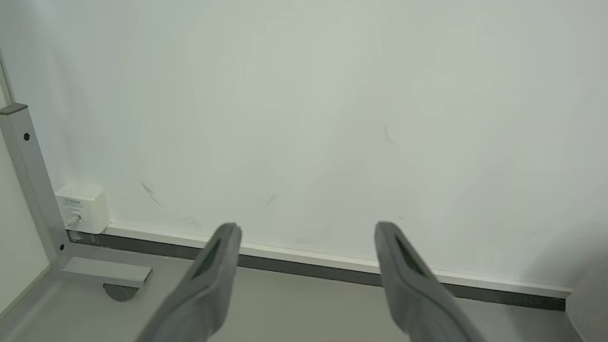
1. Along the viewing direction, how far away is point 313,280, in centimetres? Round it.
76 centimetres
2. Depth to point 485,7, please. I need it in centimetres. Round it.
52 centimetres
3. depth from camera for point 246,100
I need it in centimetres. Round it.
61 centimetres
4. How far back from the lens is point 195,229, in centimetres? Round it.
74 centimetres
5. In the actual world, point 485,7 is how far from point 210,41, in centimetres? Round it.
44 centimetres
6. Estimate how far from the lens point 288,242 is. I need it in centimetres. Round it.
74 centimetres
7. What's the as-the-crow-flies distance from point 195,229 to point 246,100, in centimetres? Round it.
33 centimetres
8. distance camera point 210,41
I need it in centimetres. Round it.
57 centimetres
